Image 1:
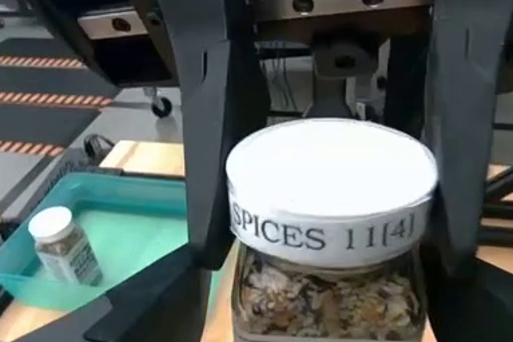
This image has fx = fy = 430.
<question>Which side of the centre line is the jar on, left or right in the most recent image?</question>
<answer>Left</answer>
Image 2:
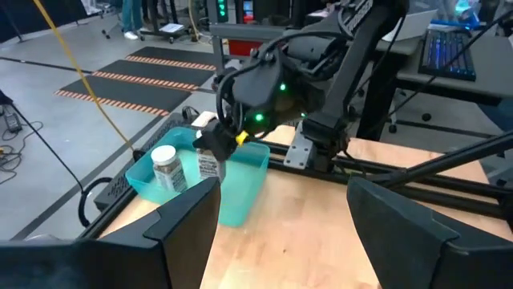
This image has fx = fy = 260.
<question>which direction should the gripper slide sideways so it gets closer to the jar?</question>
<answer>Left</answer>
